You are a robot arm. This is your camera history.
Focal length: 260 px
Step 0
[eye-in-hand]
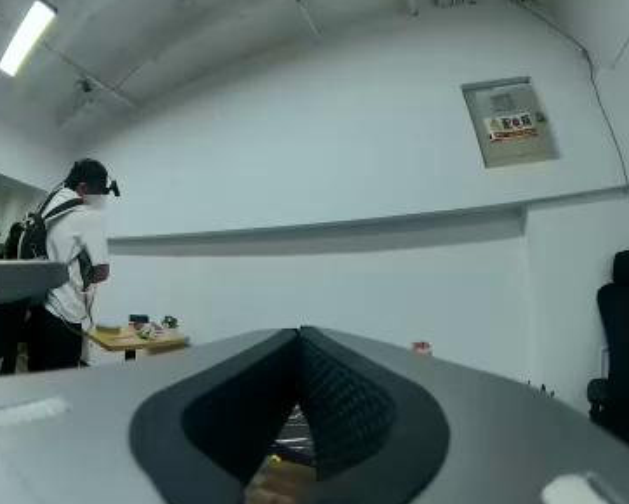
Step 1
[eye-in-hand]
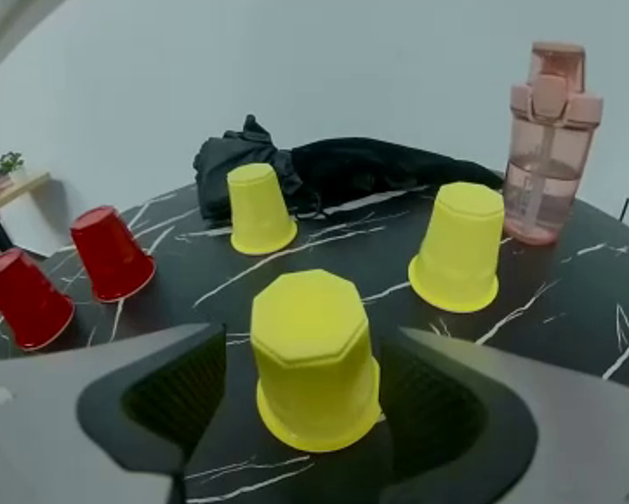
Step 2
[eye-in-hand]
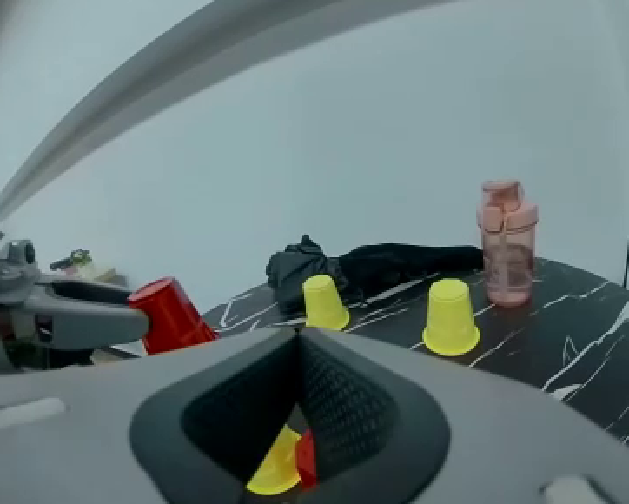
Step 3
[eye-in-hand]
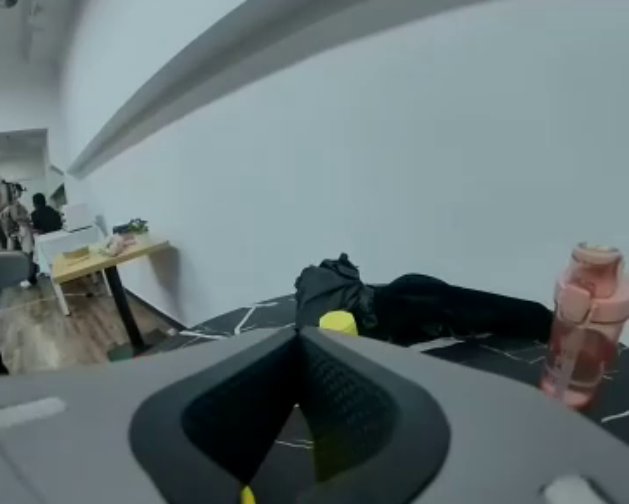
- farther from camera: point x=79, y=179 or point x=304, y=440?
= point x=79, y=179
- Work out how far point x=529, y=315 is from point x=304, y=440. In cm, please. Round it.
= 36
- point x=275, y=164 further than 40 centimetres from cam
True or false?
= True.
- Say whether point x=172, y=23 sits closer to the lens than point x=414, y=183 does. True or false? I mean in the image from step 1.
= False.
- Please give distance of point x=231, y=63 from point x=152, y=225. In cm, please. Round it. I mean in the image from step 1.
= 43
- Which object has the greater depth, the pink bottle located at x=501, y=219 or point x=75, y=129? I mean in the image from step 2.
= point x=75, y=129
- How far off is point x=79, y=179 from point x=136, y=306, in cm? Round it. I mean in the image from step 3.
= 223
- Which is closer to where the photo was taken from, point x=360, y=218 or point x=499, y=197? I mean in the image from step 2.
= point x=499, y=197
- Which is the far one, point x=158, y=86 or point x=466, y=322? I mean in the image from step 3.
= point x=158, y=86
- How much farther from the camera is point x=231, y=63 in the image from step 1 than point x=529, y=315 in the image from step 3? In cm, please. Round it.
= 14
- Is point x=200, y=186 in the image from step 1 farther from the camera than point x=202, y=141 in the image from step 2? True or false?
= False.
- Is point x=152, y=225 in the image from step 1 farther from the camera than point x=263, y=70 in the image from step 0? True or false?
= False.
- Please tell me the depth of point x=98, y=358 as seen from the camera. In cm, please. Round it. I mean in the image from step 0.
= 218
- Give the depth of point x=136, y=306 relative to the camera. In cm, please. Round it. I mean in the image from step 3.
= 207
